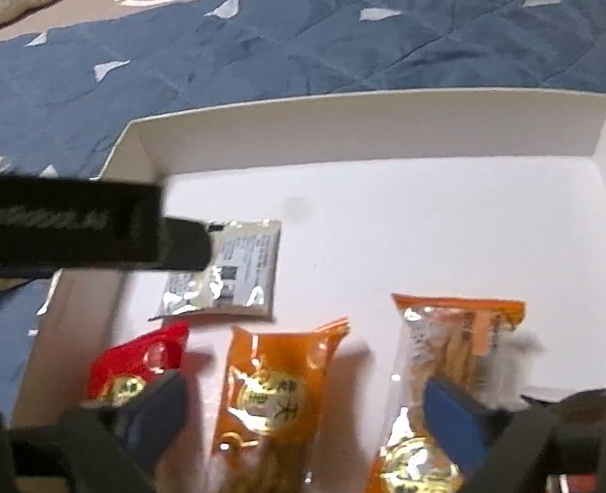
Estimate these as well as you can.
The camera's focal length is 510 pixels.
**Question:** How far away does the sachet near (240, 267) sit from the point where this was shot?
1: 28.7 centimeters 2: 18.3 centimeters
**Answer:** 1: 28.7 centimeters

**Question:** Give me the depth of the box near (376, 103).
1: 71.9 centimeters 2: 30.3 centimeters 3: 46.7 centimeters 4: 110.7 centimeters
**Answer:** 2: 30.3 centimeters

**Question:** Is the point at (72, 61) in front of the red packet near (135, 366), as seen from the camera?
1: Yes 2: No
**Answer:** 2: No

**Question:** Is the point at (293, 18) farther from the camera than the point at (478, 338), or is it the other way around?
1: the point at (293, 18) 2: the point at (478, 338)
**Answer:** 1: the point at (293, 18)

